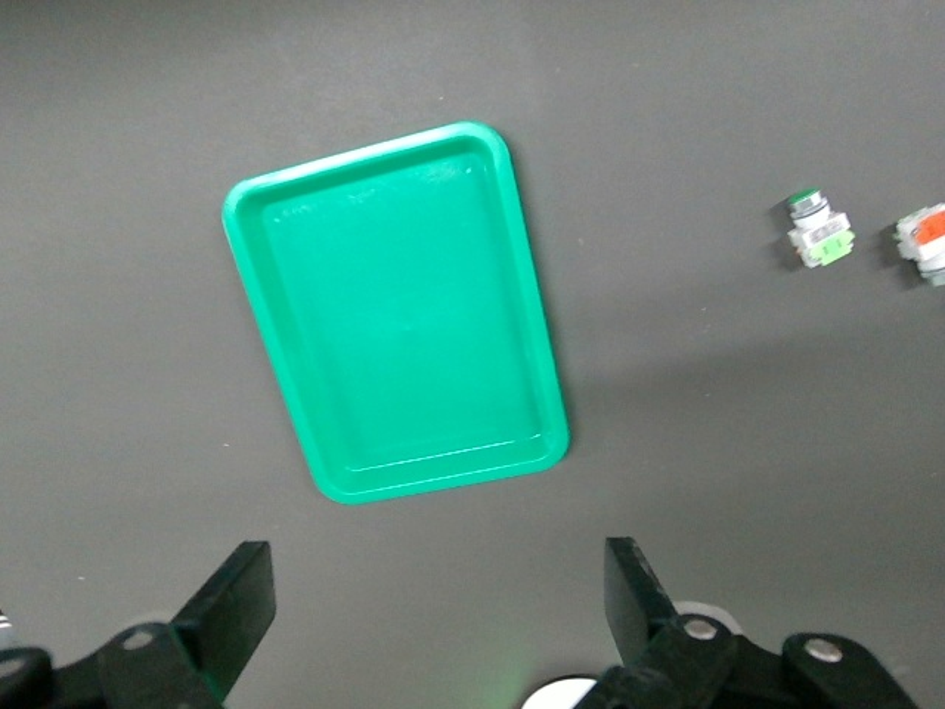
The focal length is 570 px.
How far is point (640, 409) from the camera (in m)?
0.570
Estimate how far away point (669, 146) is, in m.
0.495
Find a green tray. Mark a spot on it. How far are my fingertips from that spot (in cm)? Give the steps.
Where the fingertips would meet: at (441, 577), depth ≈ 16.4 cm
Green tray: at (381, 254), depth ≈ 54.0 cm
Forward = object depth − fingertip depth = 54.0 − 16.4 = 37.6 cm
Right of the fingertips ≈ -8.0 cm
Down from the fingertips ≈ -16.2 cm
Total distance = √(forward² + right² + down²) = √(37.6² + (-8.0)² + (-16.2)²) = 41.7 cm
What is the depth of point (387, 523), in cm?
63.0
